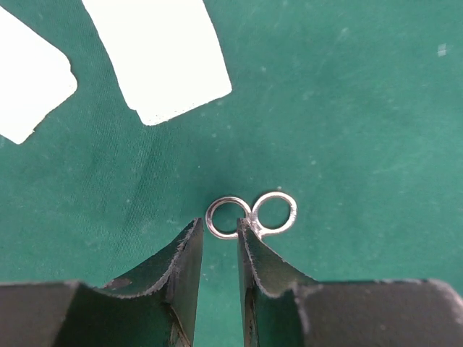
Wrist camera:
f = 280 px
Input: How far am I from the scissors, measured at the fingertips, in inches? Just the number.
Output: 1.0
